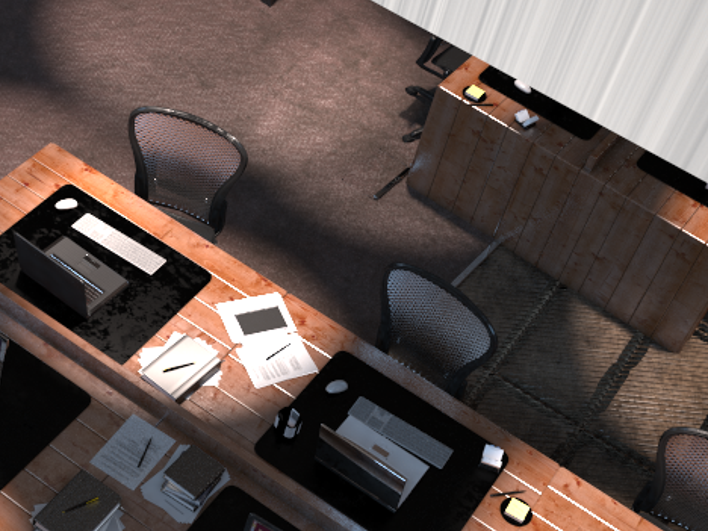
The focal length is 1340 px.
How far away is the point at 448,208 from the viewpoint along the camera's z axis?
755cm

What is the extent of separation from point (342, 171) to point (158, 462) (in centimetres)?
281

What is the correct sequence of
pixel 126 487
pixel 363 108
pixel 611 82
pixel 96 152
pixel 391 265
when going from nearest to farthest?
pixel 611 82, pixel 126 487, pixel 391 265, pixel 96 152, pixel 363 108

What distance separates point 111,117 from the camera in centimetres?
750

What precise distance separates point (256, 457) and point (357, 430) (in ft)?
1.53

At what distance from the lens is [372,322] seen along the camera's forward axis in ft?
22.6

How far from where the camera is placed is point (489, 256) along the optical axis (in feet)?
24.3

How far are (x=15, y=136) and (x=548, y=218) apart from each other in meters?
2.91

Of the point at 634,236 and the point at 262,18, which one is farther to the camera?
the point at 262,18

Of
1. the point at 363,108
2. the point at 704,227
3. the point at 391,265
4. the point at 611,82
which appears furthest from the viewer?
the point at 363,108

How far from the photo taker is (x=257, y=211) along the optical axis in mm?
7252

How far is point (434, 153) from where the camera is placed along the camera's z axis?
7.38 metres

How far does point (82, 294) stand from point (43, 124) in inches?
87.2

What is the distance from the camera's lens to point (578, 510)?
216 inches

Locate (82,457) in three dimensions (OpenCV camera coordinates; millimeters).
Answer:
(-1050, 744, 5138)

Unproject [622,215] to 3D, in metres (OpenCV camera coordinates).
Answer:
(1.35, -0.25, 6.89)

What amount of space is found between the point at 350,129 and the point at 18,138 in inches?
75.4

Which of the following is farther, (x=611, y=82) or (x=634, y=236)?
(x=634, y=236)

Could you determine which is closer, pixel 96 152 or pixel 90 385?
pixel 90 385

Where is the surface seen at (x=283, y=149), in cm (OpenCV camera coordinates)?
(-40, -66, 761)

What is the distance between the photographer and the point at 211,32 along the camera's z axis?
26.8 feet

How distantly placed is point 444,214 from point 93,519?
3241 mm

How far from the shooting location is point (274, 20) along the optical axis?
8392 millimetres
